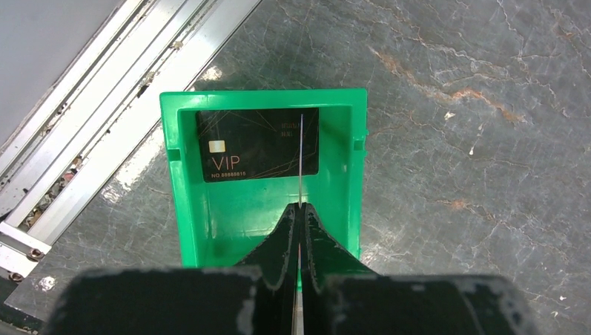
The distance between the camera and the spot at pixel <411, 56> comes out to 271 mm.
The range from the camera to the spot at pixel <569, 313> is 411 mm.
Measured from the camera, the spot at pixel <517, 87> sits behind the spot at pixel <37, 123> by 43 mm.
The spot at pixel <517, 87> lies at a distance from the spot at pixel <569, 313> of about 331 mm.
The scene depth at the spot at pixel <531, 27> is 282 mm.
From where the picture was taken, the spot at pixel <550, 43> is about 290 mm away.
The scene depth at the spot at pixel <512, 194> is 335 mm.
